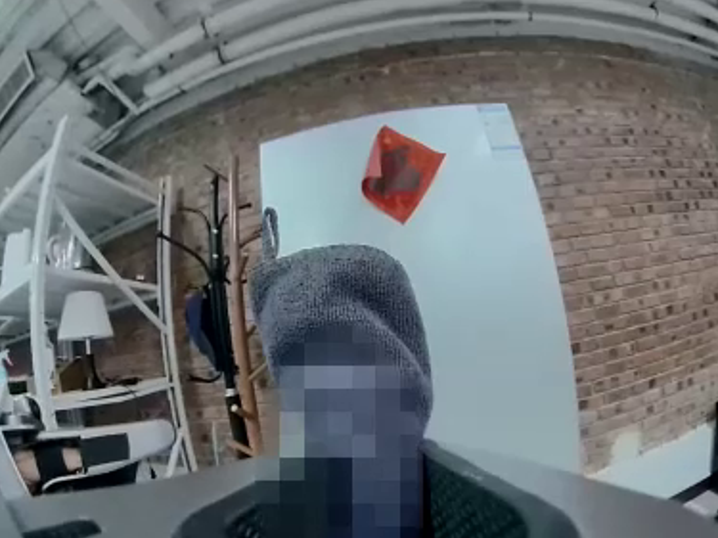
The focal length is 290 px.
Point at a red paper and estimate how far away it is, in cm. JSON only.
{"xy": [404, 167], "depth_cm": 49.0}
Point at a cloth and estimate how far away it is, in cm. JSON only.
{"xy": [343, 341], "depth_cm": 9.9}
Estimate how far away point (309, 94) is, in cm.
122.5
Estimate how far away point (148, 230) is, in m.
1.25
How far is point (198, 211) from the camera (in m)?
1.22
